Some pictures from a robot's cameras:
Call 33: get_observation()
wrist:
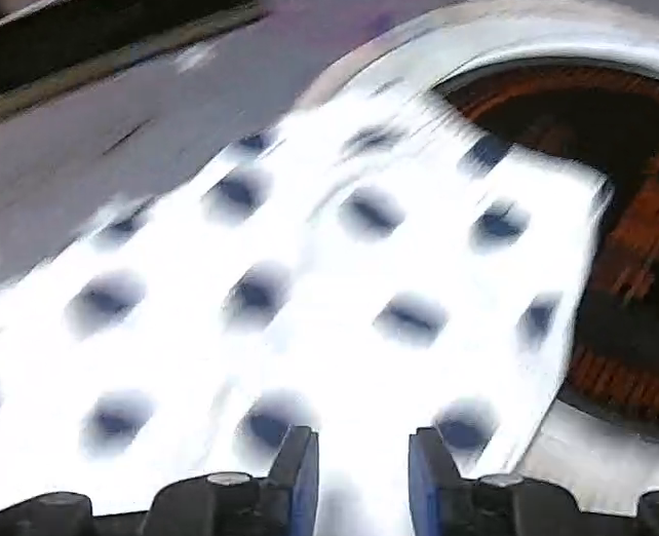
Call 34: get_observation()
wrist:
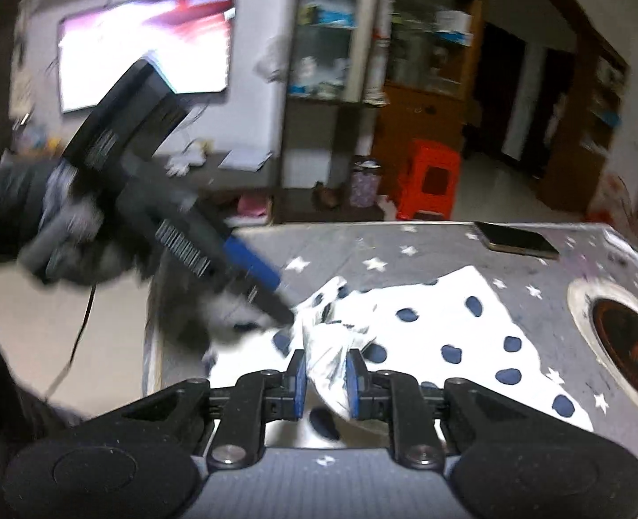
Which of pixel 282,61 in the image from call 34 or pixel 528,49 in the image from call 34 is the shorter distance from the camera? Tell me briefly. Pixel 282,61 in the image from call 34 is nearer the lens.
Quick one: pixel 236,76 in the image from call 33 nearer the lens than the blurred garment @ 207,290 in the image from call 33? No
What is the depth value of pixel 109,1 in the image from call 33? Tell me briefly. Pixel 109,1 in the image from call 33 sits about 38.1 cm away.
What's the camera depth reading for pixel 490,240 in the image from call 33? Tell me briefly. 27.4 cm.
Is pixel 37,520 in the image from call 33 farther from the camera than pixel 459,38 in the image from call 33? No
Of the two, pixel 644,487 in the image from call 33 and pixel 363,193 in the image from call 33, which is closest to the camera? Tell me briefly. Pixel 644,487 in the image from call 33, by the look of it.
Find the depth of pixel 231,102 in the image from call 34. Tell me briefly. It's 173.1 cm away.
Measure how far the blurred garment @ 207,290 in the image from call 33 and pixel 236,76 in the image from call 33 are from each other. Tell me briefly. About 13.6 cm apart.
